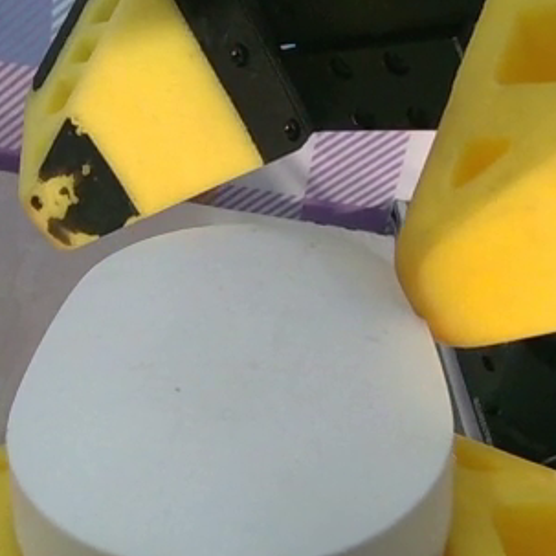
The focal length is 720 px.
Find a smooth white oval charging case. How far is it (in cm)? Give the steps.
Position in the image: (230, 426)
Edge pixels: (8, 431), (452, 431)
Apparent size = 452 - 8 = 444 px
Actual size: about 3.6 cm
Distance = focal length * actual size / apparent size = 720 * 3.6 / 444 = 5.8 cm
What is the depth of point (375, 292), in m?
0.08
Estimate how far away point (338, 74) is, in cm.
17.5
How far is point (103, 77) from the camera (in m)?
0.15
